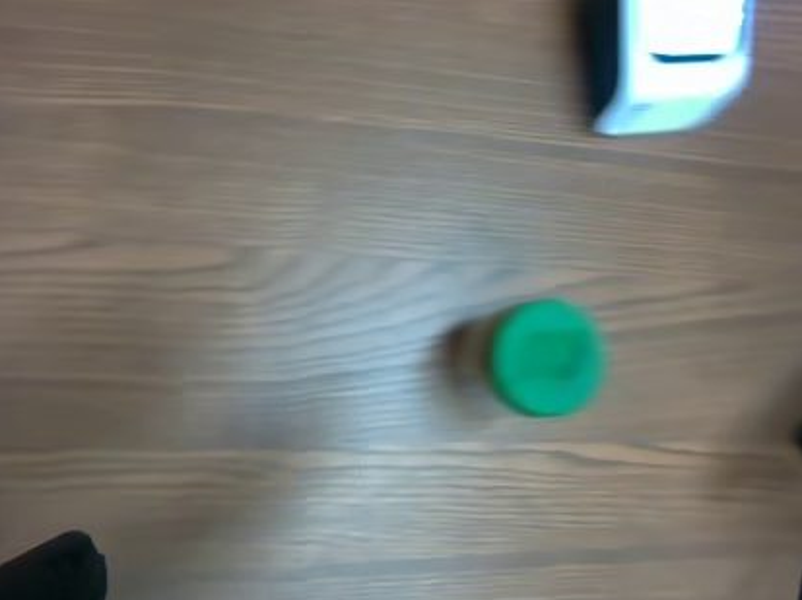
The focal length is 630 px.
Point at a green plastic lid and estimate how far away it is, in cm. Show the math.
Location: (544, 360)
Opposite edges: (546, 300), (546, 416)
Apparent span = 416 - 300 = 116 px
True span ≈ 6.4 cm
Depth = focal length · true span / apparent span = 630 · 6.4 / 116 = 34.8 cm
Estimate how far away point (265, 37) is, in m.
0.404
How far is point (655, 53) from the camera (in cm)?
40.1
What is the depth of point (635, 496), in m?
0.447
